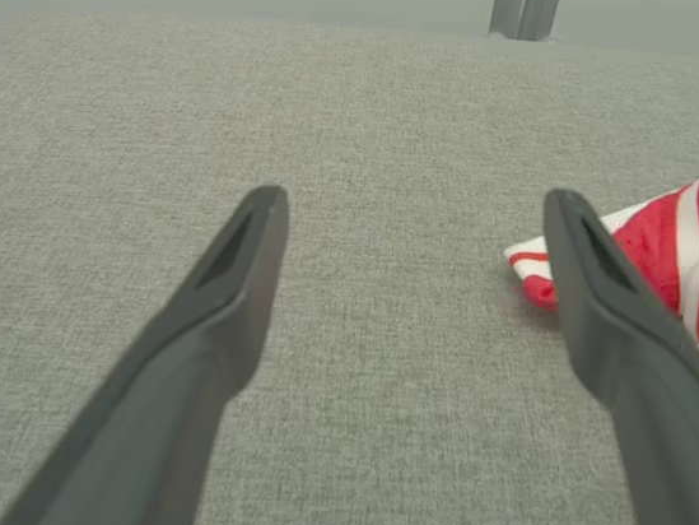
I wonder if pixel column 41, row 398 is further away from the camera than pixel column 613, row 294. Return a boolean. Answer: true
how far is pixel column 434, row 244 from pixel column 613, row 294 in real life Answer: approximately 15.8cm
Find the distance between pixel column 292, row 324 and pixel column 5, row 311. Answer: approximately 9.5cm
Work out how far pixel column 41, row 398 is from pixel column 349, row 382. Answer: approximately 9.1cm
